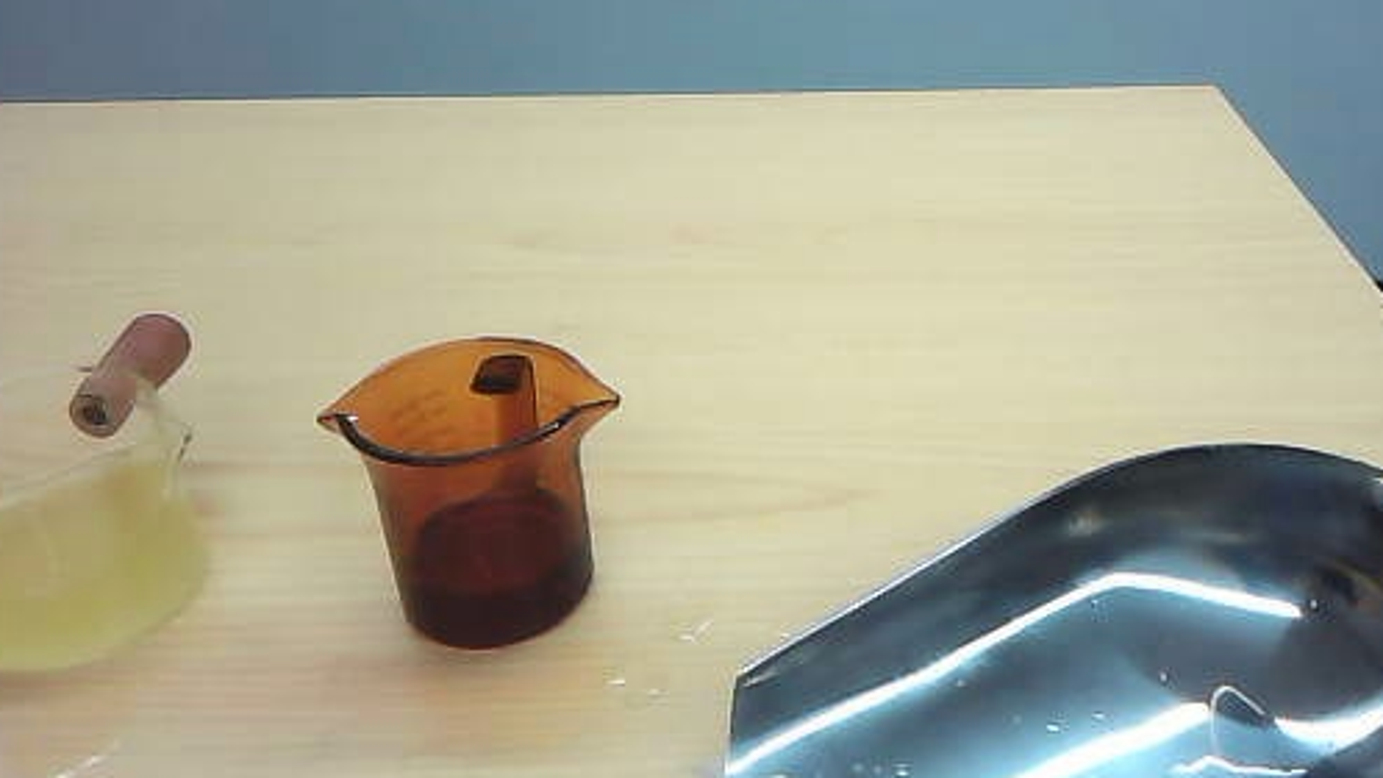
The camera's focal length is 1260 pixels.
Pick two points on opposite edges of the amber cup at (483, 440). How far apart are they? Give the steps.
Actual size: about 8.1 cm
Opposite edges: (440, 341), (562, 621)
Apparent size = sqrt((562 - 440)^2 + (621 - 341)^2) = 305 px
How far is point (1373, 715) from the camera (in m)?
0.258
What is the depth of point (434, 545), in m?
0.308
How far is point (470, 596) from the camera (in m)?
0.315
